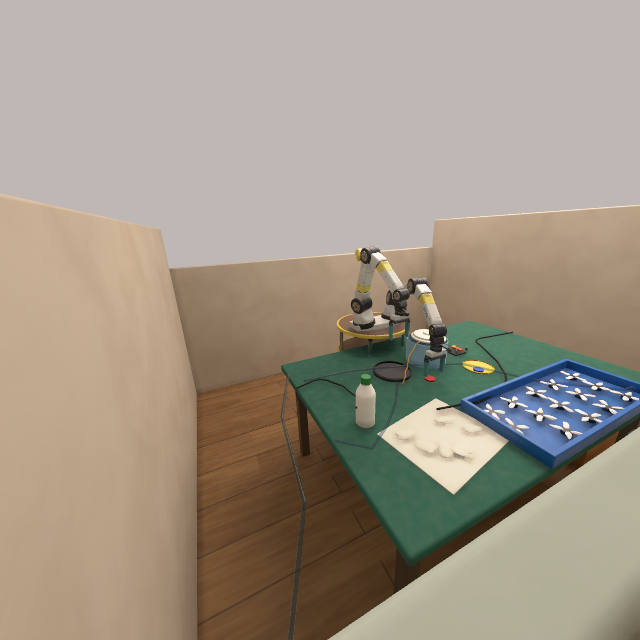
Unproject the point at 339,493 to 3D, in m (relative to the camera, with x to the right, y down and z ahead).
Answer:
(0.127, 1.126, 1.725)

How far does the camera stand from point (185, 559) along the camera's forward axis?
116.6cm

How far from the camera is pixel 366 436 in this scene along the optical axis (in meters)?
1.187

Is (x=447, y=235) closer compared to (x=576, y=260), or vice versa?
(x=576, y=260)

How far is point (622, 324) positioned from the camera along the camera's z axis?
6.898 feet

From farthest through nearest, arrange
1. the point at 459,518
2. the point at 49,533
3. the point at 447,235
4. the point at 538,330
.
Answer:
the point at 447,235
the point at 538,330
the point at 459,518
the point at 49,533

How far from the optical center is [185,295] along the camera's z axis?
257.5 cm

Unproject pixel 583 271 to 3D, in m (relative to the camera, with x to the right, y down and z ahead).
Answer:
(2.245, -0.413, 2.264)

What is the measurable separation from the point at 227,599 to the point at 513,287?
335.5 centimetres

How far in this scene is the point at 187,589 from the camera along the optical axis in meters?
1.110

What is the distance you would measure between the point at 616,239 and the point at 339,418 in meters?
2.570

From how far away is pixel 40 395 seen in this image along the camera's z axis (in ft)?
1.436

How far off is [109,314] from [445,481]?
125.0cm

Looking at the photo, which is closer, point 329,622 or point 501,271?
point 329,622

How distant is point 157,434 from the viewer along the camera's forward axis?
108.3 cm

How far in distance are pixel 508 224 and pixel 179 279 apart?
10.950 ft

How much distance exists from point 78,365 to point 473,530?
196.9 cm

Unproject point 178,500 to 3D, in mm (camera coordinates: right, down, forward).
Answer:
(-656, 837, 1232)

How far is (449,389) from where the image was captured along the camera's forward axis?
4.923 feet

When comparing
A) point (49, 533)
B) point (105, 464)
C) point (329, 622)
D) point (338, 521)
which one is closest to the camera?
point (49, 533)

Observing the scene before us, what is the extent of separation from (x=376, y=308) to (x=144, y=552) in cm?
318.5

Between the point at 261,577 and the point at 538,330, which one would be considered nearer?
the point at 261,577

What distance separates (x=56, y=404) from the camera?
0.475 meters
